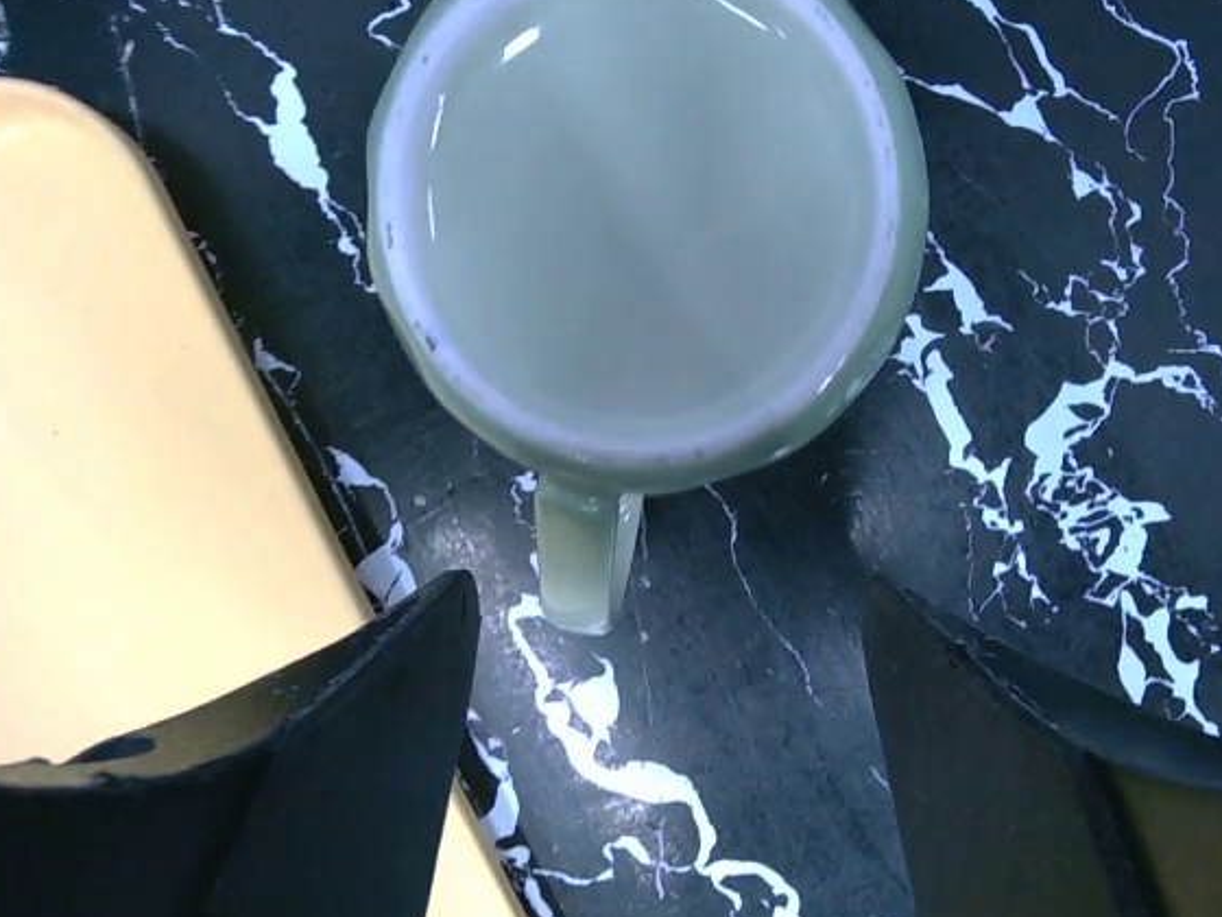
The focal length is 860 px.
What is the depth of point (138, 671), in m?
0.223
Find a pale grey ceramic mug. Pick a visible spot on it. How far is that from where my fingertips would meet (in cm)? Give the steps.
Where the fingertips would meet: pixel (668, 597), depth ~ 14.9 cm
Pale grey ceramic mug: pixel (649, 175), depth ~ 11.4 cm
Forward = object depth - fingertip depth = 11.4 - 14.9 = -3.5 cm
Right of the fingertips ~ -0.2 cm
Down from the fingertips ~ -6.1 cm
Total distance = sqrt(forward**2 + right**2 + down**2) = sqrt((-3.5)**2 + (-0.2)**2 + (-6.1)**2) = 7.0 cm
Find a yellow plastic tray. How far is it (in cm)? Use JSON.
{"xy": [158, 562], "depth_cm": 21.7}
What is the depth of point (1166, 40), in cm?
18.9
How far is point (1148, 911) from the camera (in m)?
0.061
